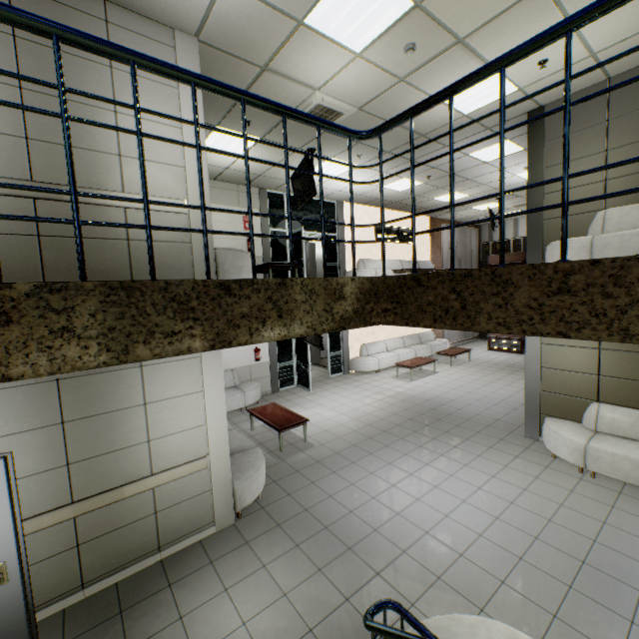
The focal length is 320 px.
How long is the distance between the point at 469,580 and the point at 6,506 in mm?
4866

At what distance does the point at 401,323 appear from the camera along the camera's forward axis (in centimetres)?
186

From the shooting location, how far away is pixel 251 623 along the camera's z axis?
334 cm

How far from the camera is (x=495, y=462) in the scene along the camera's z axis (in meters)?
6.09

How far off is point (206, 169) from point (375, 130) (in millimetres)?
3067

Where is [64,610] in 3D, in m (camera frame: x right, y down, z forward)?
(-2.86, 3.26, 3.58)

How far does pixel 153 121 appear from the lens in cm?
396

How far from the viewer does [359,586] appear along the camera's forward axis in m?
3.70

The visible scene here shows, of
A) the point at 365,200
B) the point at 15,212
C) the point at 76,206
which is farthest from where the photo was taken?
the point at 365,200

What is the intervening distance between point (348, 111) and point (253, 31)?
92.6 inches

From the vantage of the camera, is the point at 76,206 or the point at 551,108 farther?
the point at 551,108

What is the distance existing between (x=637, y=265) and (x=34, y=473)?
16.7ft

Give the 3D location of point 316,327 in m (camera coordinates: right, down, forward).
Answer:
(-0.02, 0.04, 1.68)

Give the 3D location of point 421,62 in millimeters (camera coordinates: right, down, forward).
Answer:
(1552, -3898, 4844)

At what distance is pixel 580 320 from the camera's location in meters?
1.20

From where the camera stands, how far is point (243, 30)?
13.4 feet

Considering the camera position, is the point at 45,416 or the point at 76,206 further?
the point at 45,416

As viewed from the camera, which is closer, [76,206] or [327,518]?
[76,206]

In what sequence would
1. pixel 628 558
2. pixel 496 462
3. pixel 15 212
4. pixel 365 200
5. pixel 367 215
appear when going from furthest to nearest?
1. pixel 367 215
2. pixel 365 200
3. pixel 496 462
4. pixel 628 558
5. pixel 15 212

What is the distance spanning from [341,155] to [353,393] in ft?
23.0

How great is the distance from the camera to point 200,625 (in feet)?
11.0

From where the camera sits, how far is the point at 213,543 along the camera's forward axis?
4441mm

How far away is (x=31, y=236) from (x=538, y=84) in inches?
308
